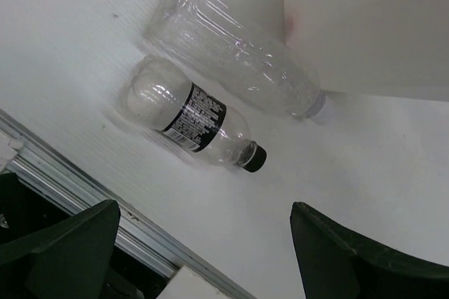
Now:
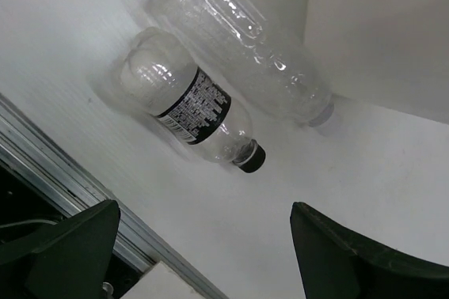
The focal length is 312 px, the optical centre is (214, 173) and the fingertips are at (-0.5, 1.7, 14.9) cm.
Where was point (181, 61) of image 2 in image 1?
[177, 79]
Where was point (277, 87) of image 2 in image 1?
[269, 85]
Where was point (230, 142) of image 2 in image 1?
[230, 145]
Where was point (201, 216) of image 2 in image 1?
[215, 219]
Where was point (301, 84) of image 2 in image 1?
[290, 79]
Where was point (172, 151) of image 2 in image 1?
[179, 161]
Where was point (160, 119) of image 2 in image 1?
[165, 133]
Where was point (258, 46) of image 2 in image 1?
[246, 51]
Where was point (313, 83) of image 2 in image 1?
[301, 77]
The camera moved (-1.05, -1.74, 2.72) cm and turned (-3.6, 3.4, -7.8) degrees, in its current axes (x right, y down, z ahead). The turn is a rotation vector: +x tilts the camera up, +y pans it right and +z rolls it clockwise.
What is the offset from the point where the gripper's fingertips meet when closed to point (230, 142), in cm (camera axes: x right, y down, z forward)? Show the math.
Match in image 1: (230, 145)
Lens distortion: small
Without the rotation = (230, 145) rotated by (3.6, -3.4, 7.8) degrees = (217, 126)
Parallax in y = 126 - 142 = -16 px
Pixels from centre = 126 - 173 = -47 px
Depth = (focal length · move down - pixels from centre · move ahead) / parallax = (312 · (-1.74) - (-47) · 2.72) / (-16) = (-542.88 - (-127.84)) / (-16) = -415.04 / (-16) = 25.9 cm
Right of the camera = (x - centre x) · depth / focal length = (230 - 214) · 25.9 / 312 = 1.3 cm
Down from the camera = (y - centre y) · depth / focal length = (142 - 173) · 25.9 / 312 = -2.6 cm
From the fingertips = (right, down, depth) - fingertips = (1.3, -2.6, 25.9) - (-0.5, 1.7, 14.9) = (1.8, -4.3, 11.0) cm
Between the fingers? no
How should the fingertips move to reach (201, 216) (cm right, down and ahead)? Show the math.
Match in image 1: (215, 219)
Lens distortion: small
Without the rotation = (215, 219) rotated by (3.6, -3.4, 7.8) degrees = (192, 198)
Parallax in y = 198 - 216 = -18 px
Pixels from centre = 198 - 173 = 25 px
Depth = (focal length · move down - pixels from centre · move ahead) / parallax = (312 · (-1.74) - 25 · 2.72) / (-18) = (-542.88 - 68) / (-18) = -610.88 / (-18) = 33.9 cm
Right of the camera = (x - centre x) · depth / focal length = (201 - 214) · 33.9 / 312 = -1.4 cm
Down from the camera = (y - centre y) · depth / focal length = (216 - 173) · 33.9 / 312 = 4.7 cm
From the fingertips = (right, down, depth) - fingertips = (-1.4, 4.7, 33.9) - (-0.5, 1.7, 14.9) = (-0.9, 3.0, 19.0) cm
Between the fingers? no
